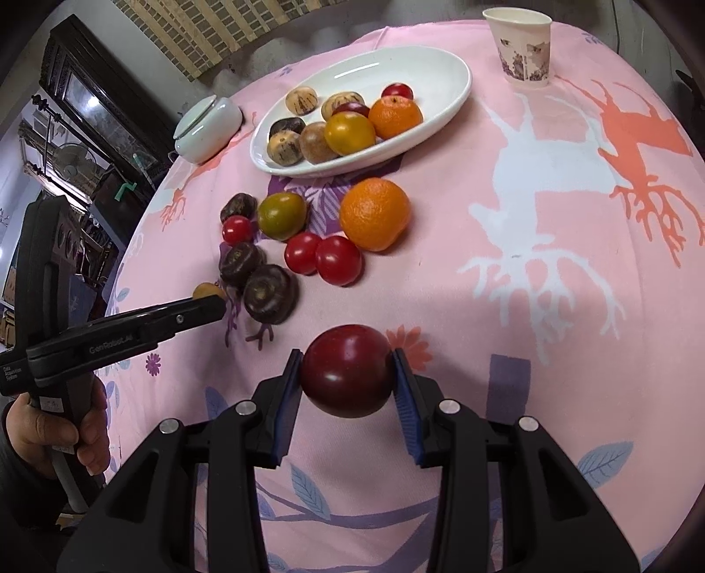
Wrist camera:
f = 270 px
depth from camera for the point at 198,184 14.4 in
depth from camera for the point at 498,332 5.1 in
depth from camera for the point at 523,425 2.4 in
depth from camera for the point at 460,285 5.9 in
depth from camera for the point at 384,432 5.4 in
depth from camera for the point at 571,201 5.1 in
